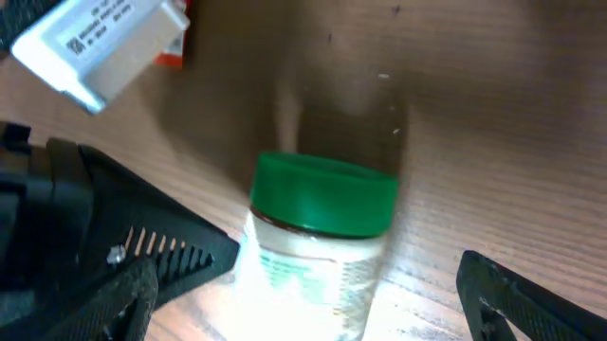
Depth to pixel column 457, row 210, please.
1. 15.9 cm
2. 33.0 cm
1

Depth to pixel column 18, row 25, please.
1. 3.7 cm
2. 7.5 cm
2

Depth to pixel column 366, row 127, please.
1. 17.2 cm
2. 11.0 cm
1

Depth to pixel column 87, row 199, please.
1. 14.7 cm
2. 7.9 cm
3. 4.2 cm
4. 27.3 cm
2

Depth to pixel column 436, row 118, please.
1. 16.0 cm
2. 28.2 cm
1

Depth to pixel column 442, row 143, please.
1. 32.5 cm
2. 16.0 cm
2

